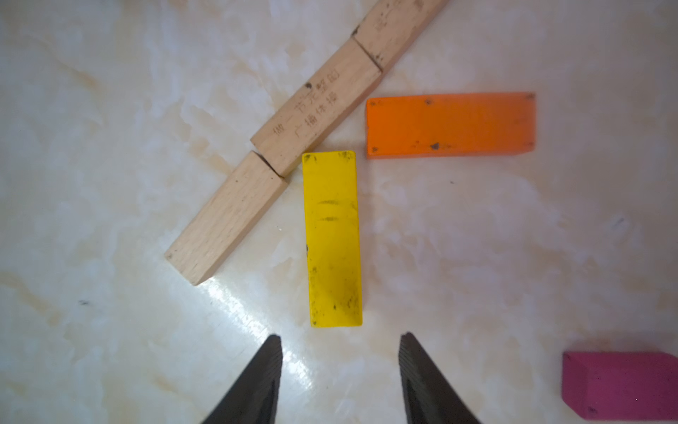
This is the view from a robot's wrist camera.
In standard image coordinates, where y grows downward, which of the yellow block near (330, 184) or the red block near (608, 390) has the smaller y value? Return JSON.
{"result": "the yellow block"}
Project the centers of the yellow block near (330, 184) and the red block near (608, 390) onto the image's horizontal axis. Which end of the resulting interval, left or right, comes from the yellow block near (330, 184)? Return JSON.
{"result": "left"}
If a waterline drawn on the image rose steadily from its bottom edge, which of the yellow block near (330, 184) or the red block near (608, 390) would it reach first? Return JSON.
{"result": "the red block"}
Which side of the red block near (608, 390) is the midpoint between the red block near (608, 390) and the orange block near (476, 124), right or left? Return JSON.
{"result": "left"}
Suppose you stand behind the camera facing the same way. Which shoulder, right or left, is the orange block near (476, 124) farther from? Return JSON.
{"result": "left"}
